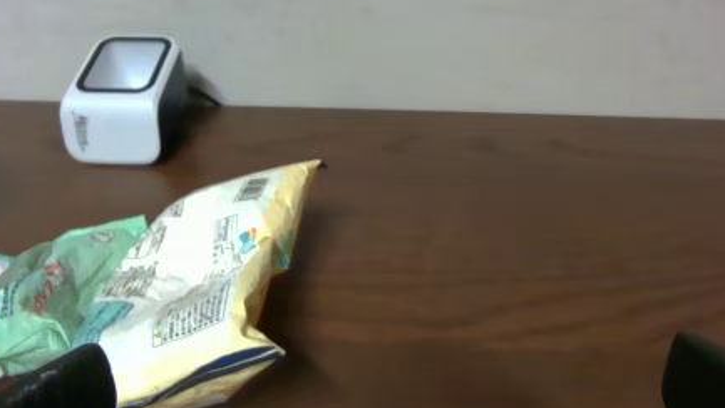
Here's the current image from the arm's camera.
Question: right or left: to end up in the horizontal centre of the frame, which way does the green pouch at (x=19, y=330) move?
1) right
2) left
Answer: 1) right

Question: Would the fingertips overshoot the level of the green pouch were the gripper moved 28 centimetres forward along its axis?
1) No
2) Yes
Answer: 2) Yes

